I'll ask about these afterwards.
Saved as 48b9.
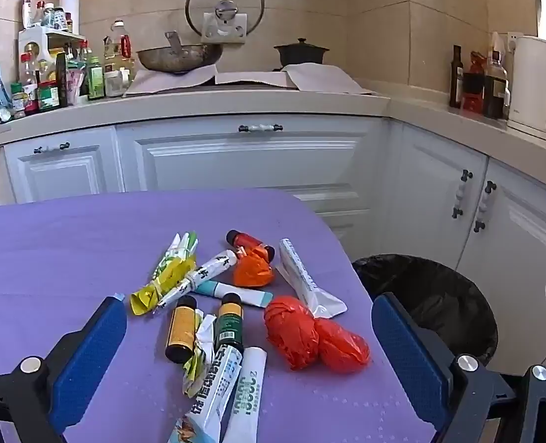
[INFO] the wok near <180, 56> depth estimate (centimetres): 81.2
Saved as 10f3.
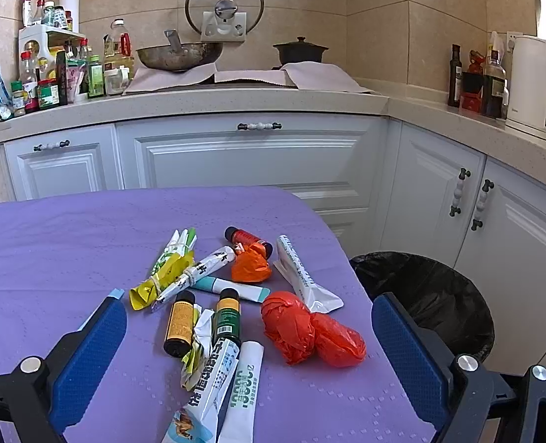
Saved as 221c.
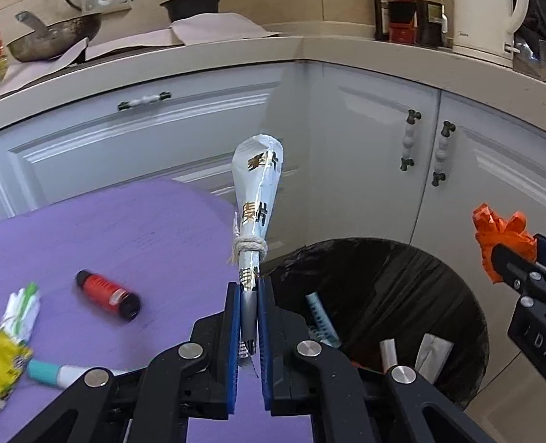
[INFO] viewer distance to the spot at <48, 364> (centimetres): 15.5
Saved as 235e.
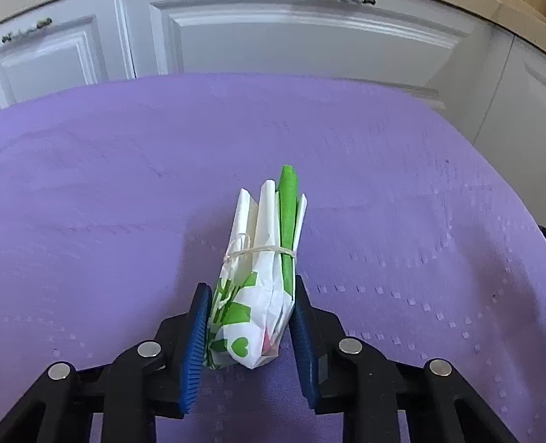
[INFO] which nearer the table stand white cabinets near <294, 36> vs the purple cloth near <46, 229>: purple cloth
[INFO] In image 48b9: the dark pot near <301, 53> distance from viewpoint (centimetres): 94.9
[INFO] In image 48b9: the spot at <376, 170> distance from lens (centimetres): 93.7
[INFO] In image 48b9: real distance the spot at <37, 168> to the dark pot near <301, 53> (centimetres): 93.6
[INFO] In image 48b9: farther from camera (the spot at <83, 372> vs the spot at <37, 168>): spot at <37, 168>
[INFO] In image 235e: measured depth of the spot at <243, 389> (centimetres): 10.5
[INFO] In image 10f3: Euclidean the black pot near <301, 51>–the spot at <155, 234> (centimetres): 86.4
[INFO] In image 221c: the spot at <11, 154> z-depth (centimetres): 47.2
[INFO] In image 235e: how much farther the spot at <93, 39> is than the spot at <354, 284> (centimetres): 26.5
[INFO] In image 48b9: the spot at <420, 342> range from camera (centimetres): 7.9
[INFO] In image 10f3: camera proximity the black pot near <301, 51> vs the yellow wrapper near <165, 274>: yellow wrapper
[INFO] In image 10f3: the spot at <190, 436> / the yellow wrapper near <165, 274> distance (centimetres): 18.1
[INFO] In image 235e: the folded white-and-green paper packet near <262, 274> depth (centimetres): 10.3
